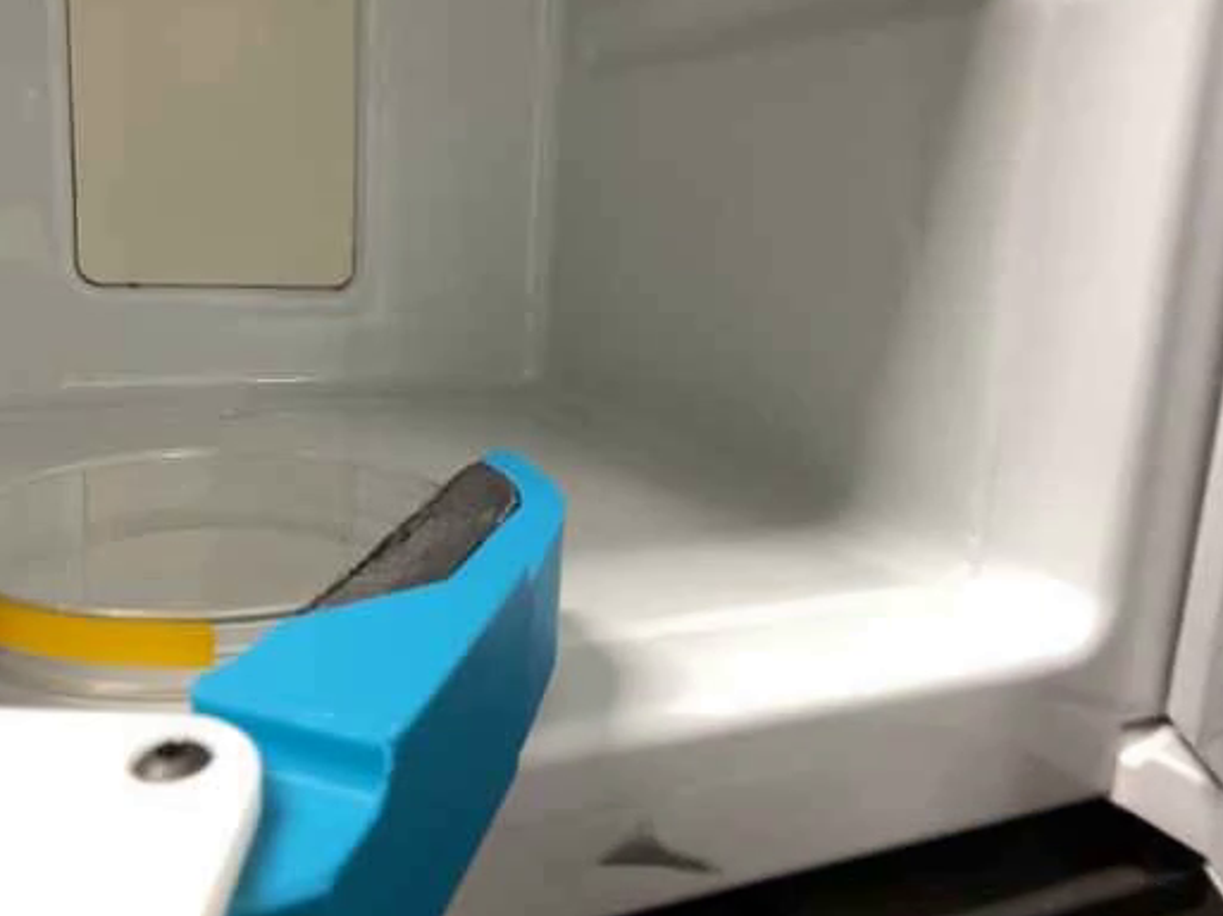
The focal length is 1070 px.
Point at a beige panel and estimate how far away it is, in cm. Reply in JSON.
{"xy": [215, 53], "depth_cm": 29.1}
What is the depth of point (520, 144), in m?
0.331
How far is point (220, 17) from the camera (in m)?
0.289
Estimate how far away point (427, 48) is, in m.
0.314
